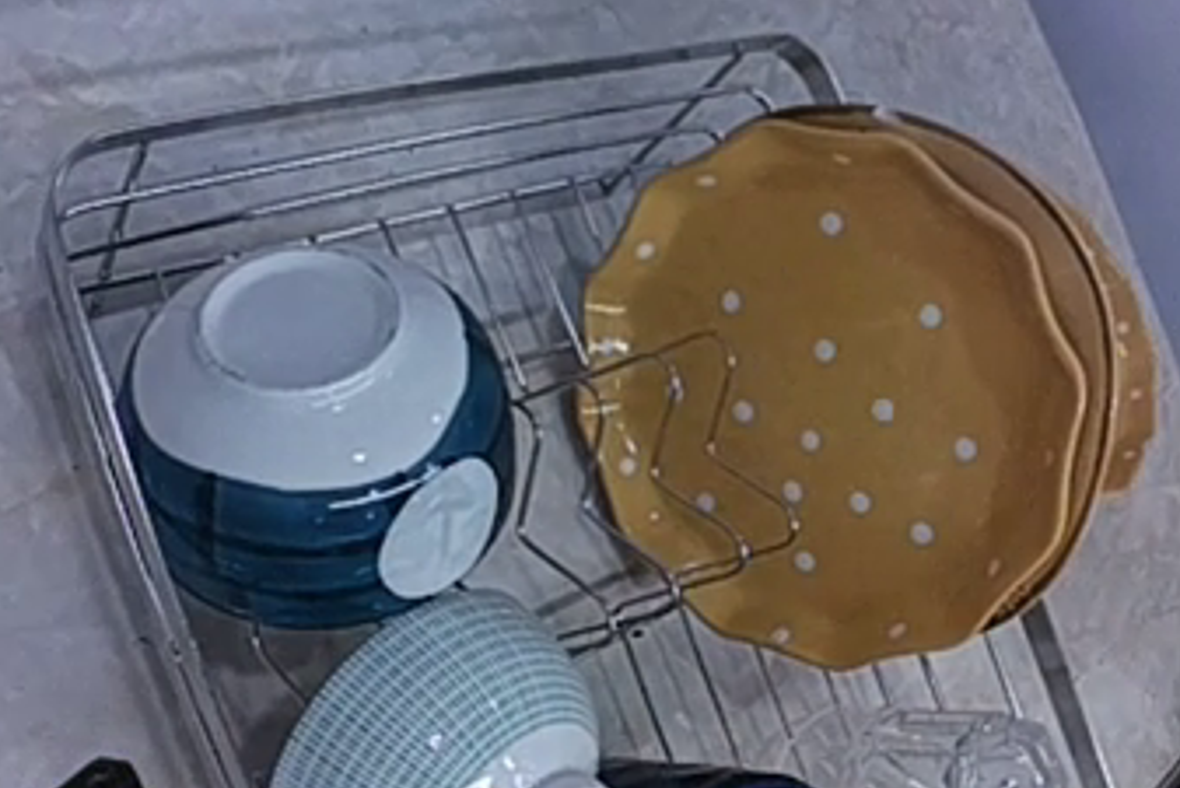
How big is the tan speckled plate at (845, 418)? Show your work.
Real size: about 19.1 cm
Edge pixels: (722, 144), (933, 648)
Apparent size = sqrt((933 - 722)^2 + (648 - 144)^2) = 546 px
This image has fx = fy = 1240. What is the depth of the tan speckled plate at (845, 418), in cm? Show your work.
Depth = focal length * real size / apparent size = 1240 * 19.1 / 546 = 43.4 cm
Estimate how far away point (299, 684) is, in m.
0.382
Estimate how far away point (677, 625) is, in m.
0.482
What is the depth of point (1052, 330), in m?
0.372
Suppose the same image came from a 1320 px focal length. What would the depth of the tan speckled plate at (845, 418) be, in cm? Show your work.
Depth = focal length * real size / apparent size = 1320 * 19.1 / 546 = 46.2 cm
